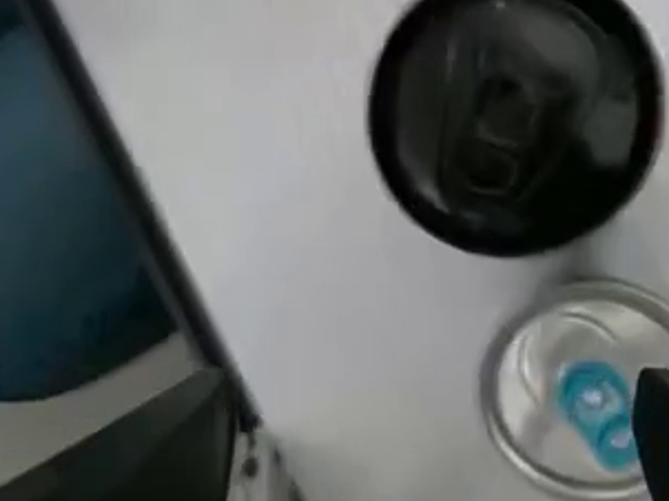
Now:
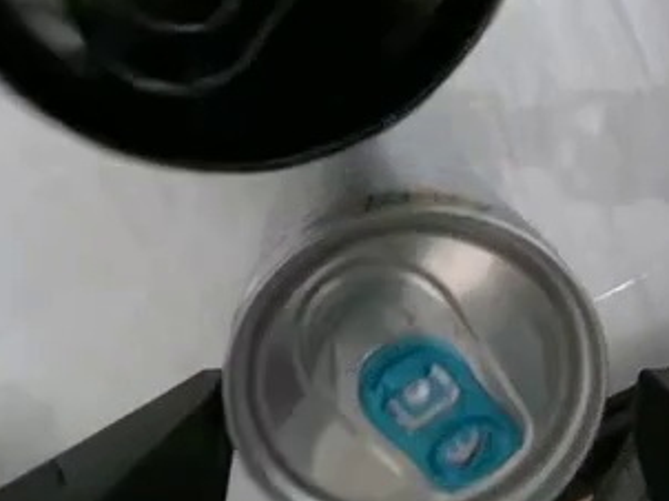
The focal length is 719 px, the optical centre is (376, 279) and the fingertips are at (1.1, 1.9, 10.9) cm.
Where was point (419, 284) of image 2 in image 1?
[600, 331]
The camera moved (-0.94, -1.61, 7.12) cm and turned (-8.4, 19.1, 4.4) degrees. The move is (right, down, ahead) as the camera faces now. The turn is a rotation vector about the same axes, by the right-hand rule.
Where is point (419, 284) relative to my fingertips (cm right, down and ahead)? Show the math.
Same point in image 1: (600, 331)
Lens distortion: small
Without the rotation = (600, 331) rotated by (8.4, -19.1, -4.4) degrees = (353, 217)
Parallax in y = 217 − 284 = -67 px
Pixels from centre = 217 − 279 = -62 px
Depth = (focal length × move down − pixels from centre × move ahead) / parallax = (719 × (-1.61) − (-62) × 7.12) / (-67) = (-1157.59 − (-441.44)) / (-67) = -716.15 / (-67) = 10.7 cm
Right of the camera = (x − centre x) × depth / focal length = (419 − 376) × 10.7 / 719 = 0.6 cm
Down from the camera = (y − centre y) × depth / focal length = (284 − 279) × 10.7 / 719 = 0.1 cm
From the fingertips = (right, down, depth) − fingertips = (0.6, 0.1, 10.7) − (1.1, 1.9, 10.9) = (-0.5, -1.8, -0.2) cm
Between the fingers? maybe
